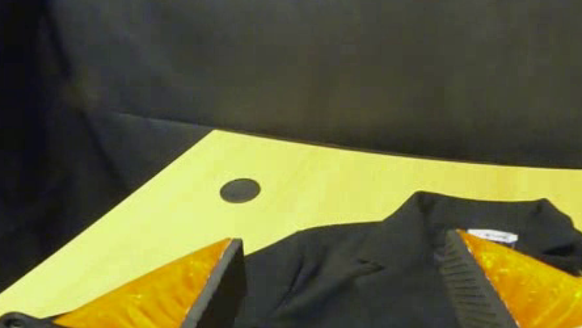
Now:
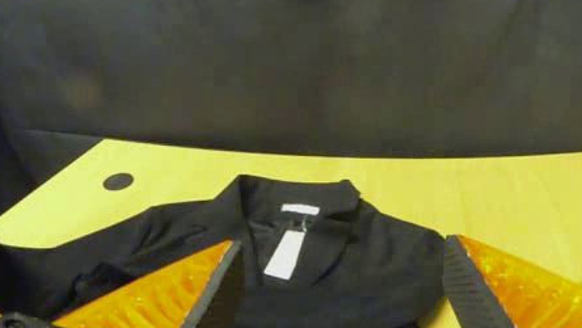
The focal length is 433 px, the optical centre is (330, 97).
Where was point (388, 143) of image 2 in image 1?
[567, 150]
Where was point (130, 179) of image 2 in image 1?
[255, 186]
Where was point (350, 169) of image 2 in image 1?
[532, 182]
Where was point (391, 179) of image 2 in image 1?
[580, 194]
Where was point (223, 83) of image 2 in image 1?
[379, 70]
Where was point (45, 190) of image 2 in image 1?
[144, 196]
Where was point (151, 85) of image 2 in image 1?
[283, 68]
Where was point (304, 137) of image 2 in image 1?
[472, 139]
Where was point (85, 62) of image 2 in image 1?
[197, 37]
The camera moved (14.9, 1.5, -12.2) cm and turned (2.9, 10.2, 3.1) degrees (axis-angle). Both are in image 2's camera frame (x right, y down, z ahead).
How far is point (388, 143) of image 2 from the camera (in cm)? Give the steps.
Same point in image 1: (567, 150)
Lens distortion: too large to triangulate
Depth ≈ 73.5 cm
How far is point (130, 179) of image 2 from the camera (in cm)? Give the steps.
Same point in image 1: (255, 186)
Lens distortion: too large to triangulate
Depth ≈ 64.6 cm
